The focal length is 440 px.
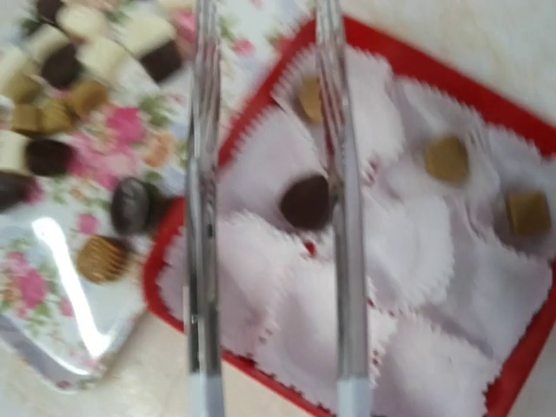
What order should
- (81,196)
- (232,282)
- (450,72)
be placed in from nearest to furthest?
(450,72) < (232,282) < (81,196)

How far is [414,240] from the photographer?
232 millimetres

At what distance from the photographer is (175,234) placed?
0.228m

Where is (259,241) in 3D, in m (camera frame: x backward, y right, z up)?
(-0.253, -0.008, -0.018)

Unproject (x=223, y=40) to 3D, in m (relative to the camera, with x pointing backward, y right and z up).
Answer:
(-0.290, -0.034, 0.115)

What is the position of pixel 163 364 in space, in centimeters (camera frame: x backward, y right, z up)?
(-25.2, -6.6, -9.3)

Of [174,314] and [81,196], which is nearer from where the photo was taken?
[174,314]

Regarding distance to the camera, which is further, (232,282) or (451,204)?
(232,282)

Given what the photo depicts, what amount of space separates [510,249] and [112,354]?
9.04 inches

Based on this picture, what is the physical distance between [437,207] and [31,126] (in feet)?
0.846

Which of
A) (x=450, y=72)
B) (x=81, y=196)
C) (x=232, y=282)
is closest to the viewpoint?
(x=450, y=72)

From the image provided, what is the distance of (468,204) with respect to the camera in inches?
9.11

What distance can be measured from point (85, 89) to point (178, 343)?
0.171 metres

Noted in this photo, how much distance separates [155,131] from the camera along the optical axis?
279mm

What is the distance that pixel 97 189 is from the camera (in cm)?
27.4

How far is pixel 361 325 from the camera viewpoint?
0.277ft

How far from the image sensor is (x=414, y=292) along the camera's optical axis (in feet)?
0.741

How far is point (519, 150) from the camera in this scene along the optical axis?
0.234 meters

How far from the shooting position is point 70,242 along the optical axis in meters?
0.269

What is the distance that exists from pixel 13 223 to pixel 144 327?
11.8 centimetres

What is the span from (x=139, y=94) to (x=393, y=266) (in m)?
0.196

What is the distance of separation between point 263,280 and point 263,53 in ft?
0.484

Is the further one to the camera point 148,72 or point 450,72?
point 148,72
